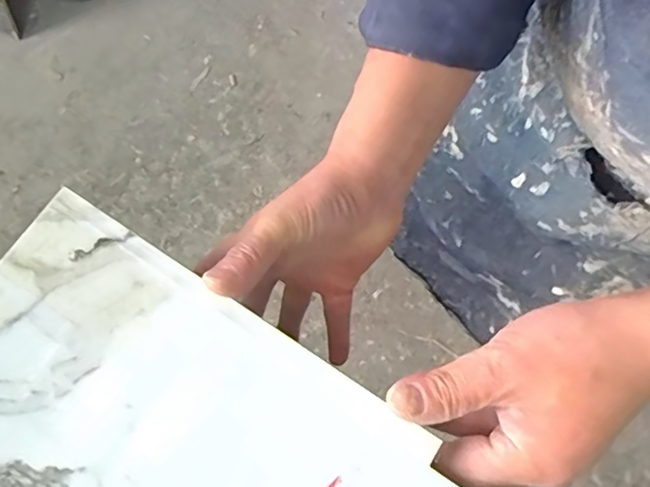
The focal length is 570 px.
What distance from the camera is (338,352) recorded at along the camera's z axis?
1.382ft

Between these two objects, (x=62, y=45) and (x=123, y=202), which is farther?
(x=62, y=45)

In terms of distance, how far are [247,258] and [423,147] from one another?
133mm

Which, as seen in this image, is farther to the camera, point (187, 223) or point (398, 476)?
point (187, 223)

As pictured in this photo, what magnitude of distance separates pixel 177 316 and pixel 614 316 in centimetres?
20.7

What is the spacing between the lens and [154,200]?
1246mm

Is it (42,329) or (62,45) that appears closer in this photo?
(42,329)

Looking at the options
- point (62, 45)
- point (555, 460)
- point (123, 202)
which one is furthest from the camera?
point (62, 45)

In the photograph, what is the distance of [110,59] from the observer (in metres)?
1.35

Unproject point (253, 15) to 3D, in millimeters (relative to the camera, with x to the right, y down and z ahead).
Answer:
(-179, -574, 1413)

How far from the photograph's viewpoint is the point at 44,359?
281 mm

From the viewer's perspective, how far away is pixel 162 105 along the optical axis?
1.34 meters

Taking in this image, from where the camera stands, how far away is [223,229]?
1234mm

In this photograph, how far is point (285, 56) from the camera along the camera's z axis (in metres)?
1.38

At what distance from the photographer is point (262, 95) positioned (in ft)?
4.42

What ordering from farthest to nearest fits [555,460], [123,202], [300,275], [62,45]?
[62,45] → [123,202] → [300,275] → [555,460]

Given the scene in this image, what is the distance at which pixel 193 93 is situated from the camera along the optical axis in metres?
1.35

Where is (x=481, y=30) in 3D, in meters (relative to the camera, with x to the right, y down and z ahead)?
(0.090, -0.123, 0.331)

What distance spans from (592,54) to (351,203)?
16.1 centimetres

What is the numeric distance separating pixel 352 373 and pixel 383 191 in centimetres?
87.7

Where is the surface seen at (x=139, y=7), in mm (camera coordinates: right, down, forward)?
(-468, -598, 1404)

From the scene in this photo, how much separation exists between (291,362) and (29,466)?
13.4 cm

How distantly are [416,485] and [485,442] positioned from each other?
0.04 m
